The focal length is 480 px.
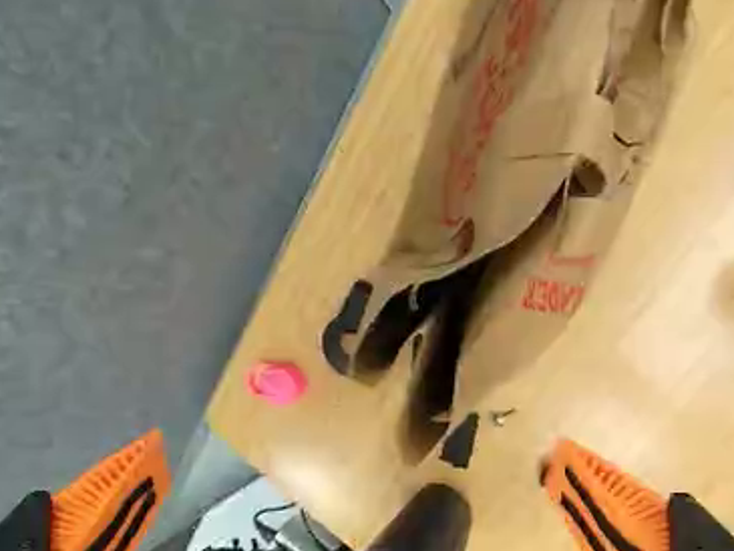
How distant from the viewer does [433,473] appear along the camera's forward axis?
522mm

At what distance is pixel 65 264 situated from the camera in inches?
14.91

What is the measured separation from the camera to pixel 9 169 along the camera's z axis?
31.1 centimetres

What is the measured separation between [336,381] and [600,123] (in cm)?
43.8

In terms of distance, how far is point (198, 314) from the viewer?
0.558 metres

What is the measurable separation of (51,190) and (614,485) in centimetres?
37.8

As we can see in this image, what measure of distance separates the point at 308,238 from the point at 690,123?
0.385 m

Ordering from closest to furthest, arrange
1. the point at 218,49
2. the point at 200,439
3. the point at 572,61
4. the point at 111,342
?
1. the point at 572,61
2. the point at 218,49
3. the point at 111,342
4. the point at 200,439

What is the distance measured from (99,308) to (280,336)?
0.216m

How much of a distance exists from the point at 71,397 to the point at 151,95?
11.56 inches

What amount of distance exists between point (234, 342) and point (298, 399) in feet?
0.437

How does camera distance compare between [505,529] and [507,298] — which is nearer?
[507,298]

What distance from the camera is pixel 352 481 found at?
56.0 cm

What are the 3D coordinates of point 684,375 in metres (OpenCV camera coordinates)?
(0.291, 0.092, 0.438)

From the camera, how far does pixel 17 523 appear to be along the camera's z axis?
110 mm

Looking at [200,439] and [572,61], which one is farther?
[200,439]

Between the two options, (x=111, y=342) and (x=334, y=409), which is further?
(x=334, y=409)

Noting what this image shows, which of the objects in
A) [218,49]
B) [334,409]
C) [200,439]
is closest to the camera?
[218,49]

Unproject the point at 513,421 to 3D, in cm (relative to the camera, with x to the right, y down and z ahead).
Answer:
(15.3, 15.4, 49.2)

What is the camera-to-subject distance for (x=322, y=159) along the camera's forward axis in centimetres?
60.9

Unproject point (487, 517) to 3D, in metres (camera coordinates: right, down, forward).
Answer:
(0.133, 0.267, 0.501)

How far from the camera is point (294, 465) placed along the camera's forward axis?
58.9 cm

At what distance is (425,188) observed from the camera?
503 millimetres
